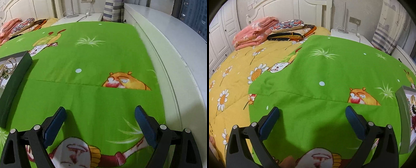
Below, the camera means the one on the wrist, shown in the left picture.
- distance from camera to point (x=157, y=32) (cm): 14
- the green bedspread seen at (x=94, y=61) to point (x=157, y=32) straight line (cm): 13
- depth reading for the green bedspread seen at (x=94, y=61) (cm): 17
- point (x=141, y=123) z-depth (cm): 9
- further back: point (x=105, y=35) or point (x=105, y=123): point (x=105, y=35)
